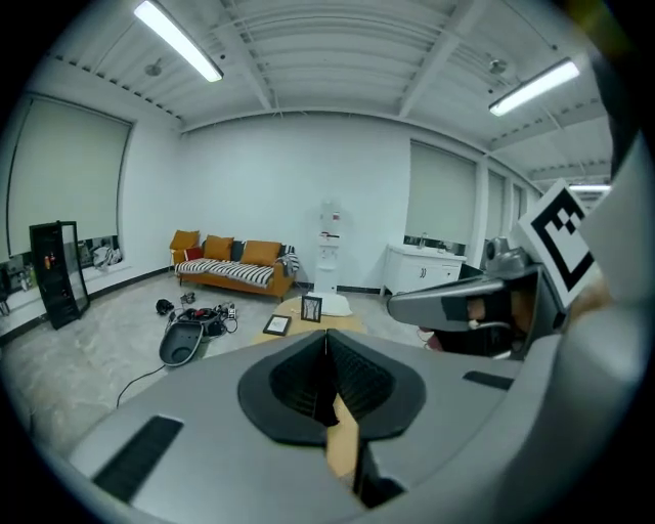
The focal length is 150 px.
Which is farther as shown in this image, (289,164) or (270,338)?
(289,164)

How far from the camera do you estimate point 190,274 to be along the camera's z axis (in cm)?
163.7

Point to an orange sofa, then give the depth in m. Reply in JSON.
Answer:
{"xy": [230, 269], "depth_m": 1.664}

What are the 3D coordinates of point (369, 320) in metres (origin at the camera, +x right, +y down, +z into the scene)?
(0.483, 0.679, 1.564)

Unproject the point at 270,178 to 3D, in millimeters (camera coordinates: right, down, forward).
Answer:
(-769, -1126, 1976)

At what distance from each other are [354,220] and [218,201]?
2.08 metres

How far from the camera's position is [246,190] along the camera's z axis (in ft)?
6.57

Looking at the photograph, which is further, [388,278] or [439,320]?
[388,278]

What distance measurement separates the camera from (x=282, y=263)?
1599 millimetres

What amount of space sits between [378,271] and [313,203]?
53.50 inches

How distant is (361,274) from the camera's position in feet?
7.33

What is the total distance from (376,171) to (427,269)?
1.49 meters

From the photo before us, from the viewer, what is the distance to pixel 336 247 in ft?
6.11

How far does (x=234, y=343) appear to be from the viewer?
1035 millimetres

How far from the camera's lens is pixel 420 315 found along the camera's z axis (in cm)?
10.4

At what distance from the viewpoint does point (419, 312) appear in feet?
0.34

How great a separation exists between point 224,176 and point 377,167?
2.27 metres
